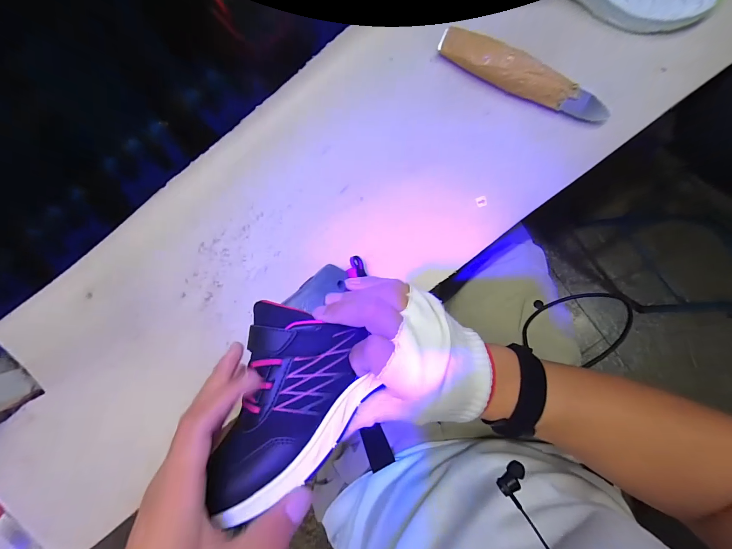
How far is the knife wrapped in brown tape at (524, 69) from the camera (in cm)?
29.4
